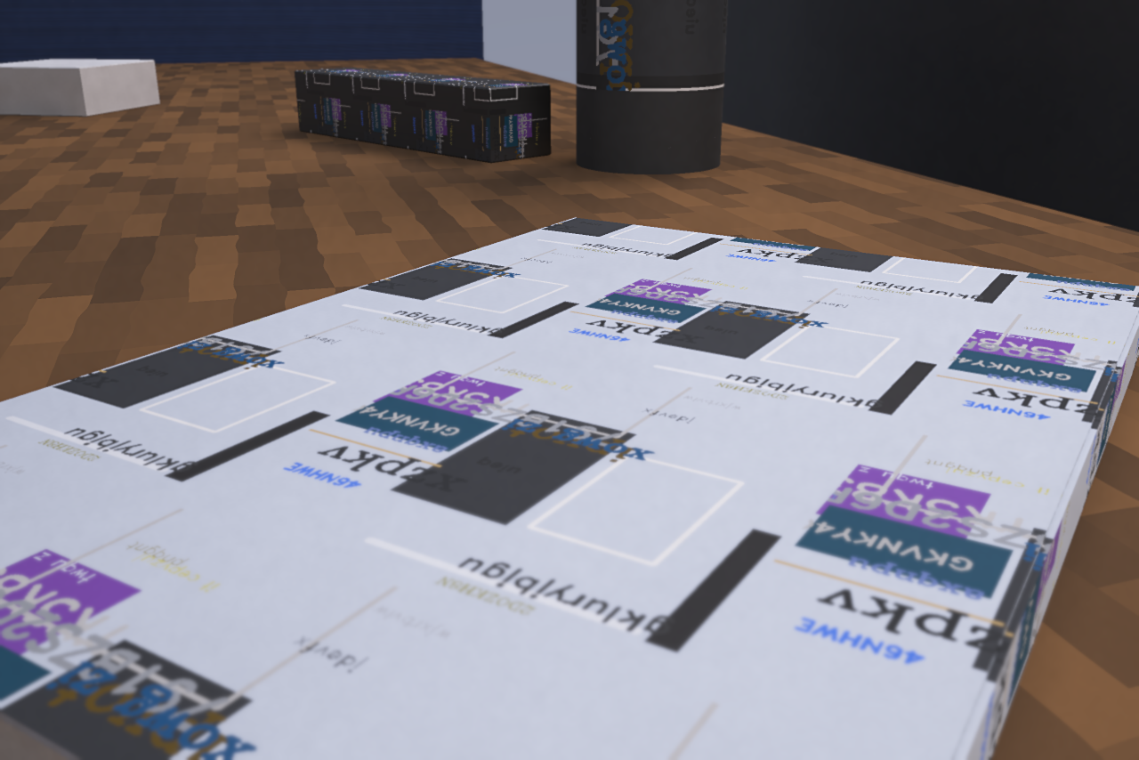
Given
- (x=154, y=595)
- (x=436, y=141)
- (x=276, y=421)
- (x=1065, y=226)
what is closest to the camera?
(x=154, y=595)

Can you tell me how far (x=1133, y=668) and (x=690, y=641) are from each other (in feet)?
0.21

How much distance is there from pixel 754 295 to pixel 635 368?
62 millimetres

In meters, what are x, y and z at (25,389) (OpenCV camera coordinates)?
(-0.123, 0.002, 0.239)

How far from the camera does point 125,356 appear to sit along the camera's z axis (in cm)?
26.0

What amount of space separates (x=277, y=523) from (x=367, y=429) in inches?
1.33

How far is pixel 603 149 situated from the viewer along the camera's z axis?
527 millimetres

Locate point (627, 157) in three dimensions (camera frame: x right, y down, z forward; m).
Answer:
(0.029, -0.110, 0.522)

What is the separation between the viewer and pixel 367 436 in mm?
172

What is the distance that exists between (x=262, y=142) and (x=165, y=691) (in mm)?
577

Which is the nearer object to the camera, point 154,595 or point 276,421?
point 154,595

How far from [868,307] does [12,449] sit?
17.7 centimetres

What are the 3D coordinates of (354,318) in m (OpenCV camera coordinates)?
(-0.048, -0.014, 0.235)

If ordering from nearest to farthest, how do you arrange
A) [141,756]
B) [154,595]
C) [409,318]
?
[141,756], [154,595], [409,318]

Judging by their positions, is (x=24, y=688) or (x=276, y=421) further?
(x=276, y=421)

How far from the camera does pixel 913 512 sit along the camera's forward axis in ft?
0.48

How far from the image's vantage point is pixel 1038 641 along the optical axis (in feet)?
0.47

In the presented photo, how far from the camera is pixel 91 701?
108 mm

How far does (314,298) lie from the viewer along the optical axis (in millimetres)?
310

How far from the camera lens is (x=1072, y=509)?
6.36 inches

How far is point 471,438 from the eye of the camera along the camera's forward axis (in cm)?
17.1

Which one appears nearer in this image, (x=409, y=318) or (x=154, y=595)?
(x=154, y=595)

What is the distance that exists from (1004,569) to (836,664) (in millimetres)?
33
